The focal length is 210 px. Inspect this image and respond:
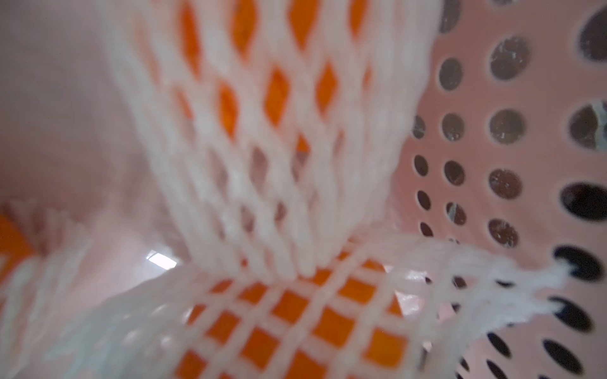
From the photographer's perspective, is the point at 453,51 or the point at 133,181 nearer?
the point at 453,51

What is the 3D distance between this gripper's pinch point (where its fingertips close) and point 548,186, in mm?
89

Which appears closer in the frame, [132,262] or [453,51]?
[453,51]

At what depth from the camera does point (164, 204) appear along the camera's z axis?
89 mm

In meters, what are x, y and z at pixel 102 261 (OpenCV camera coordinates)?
(-0.085, 0.029, 0.090)

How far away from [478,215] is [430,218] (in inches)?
0.81

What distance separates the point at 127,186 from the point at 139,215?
0.012 metres

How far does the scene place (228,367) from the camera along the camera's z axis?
5.5 cm

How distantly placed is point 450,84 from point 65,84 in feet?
0.409

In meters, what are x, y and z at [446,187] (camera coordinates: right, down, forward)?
(0.052, -0.001, 0.076)

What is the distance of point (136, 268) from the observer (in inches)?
3.69

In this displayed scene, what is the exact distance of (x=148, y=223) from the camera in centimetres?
9.0

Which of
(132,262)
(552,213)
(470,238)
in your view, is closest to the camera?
(552,213)

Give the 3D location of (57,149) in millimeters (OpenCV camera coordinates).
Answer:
(-87, -13, 75)

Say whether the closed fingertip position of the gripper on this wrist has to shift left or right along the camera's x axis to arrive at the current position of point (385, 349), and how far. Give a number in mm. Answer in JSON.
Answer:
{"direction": "right", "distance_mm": 20}

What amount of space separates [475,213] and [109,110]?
12.9cm

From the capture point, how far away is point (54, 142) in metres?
0.074

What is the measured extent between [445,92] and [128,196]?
0.120 meters

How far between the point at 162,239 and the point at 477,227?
0.121 m

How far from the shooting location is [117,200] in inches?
3.30

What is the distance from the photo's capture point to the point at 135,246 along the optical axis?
9.1 cm

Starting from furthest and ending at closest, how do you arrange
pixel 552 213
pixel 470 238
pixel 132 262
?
pixel 132 262
pixel 470 238
pixel 552 213

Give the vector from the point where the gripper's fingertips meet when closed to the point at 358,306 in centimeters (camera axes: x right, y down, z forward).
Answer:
(1.5, -2.0, -3.6)

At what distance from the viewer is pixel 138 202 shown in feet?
0.282

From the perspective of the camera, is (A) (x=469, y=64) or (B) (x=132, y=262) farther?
(B) (x=132, y=262)

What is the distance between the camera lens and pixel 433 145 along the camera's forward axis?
77 mm
